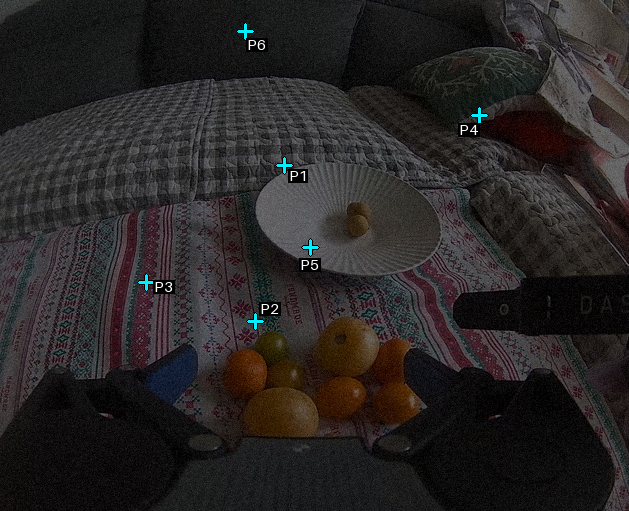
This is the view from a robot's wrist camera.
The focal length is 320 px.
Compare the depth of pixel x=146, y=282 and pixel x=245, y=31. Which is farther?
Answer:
Pixel x=245, y=31.
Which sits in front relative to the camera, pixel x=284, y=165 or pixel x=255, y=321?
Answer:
Pixel x=255, y=321.
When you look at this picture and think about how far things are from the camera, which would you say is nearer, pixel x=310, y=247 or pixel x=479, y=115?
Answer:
Pixel x=310, y=247.
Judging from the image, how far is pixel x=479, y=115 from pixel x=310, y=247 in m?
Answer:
0.434 m.
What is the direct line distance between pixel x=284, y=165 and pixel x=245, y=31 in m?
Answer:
0.540 m.
